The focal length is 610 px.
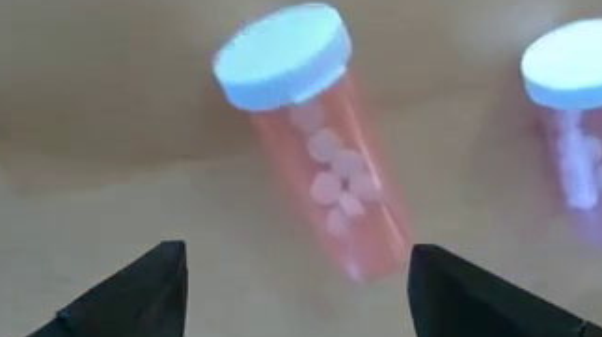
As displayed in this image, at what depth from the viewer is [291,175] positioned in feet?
0.579

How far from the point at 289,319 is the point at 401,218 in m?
0.052

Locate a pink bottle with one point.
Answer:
[599, 144]

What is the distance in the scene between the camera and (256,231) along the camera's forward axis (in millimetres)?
188

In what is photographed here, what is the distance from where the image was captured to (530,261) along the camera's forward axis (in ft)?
0.762

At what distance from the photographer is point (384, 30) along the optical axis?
0.552 ft

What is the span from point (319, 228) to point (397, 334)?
0.067 metres

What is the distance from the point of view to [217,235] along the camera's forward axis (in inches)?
7.23

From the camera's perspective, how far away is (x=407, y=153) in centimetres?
19.0

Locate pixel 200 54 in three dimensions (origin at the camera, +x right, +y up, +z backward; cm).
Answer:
(-2.6, 3.0, -15.5)

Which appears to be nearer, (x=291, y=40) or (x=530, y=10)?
(x=291, y=40)

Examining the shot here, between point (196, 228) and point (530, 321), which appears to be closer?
point (530, 321)

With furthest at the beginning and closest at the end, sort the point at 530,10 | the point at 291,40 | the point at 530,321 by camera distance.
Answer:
1. the point at 530,10
2. the point at 291,40
3. the point at 530,321

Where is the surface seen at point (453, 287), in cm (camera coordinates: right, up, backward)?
(2.2, -1.7, -9.0)

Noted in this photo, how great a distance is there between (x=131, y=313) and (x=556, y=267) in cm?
20.3

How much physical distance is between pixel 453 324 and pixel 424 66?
0.334ft

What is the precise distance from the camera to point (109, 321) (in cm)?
7.1

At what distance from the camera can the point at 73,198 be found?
16.4 centimetres
